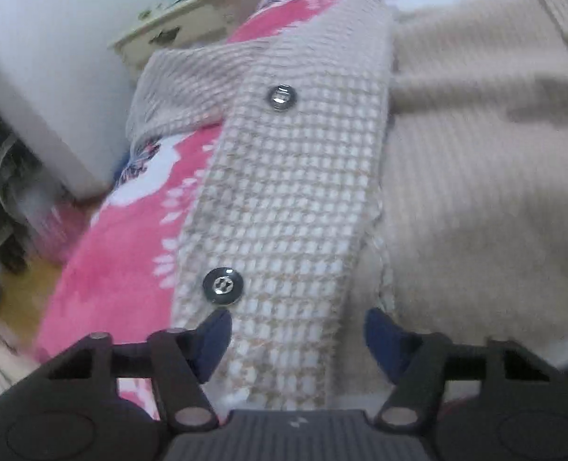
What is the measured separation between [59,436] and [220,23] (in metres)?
1.21

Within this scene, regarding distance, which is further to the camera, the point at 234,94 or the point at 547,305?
the point at 234,94

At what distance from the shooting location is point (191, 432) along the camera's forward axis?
0.183 ft

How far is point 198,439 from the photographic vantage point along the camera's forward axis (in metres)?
0.05

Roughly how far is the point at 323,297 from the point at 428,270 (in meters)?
0.06

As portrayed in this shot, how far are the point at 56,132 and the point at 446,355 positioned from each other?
152.5cm

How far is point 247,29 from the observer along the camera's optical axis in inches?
23.32

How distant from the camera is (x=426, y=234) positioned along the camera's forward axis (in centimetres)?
19.8

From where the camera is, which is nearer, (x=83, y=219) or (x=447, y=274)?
(x=447, y=274)

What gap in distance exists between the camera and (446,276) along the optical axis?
18.4 cm

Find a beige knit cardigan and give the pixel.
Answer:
(505, 175)

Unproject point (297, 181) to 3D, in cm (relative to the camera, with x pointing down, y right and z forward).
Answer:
(-3.5, 0.9, 24.7)

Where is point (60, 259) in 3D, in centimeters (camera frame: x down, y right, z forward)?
(13.6, -104.7, 138.2)

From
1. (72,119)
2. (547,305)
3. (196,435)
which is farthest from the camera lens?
(72,119)

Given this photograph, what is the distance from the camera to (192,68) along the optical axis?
384 mm

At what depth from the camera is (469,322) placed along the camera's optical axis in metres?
0.17

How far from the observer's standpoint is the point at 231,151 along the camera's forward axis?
26.8 cm

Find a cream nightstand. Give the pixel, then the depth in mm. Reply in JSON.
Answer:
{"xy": [195, 18], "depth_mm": 990}

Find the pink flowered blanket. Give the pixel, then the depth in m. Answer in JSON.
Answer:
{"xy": [130, 230], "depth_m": 0.329}

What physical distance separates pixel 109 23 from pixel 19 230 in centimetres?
111.8
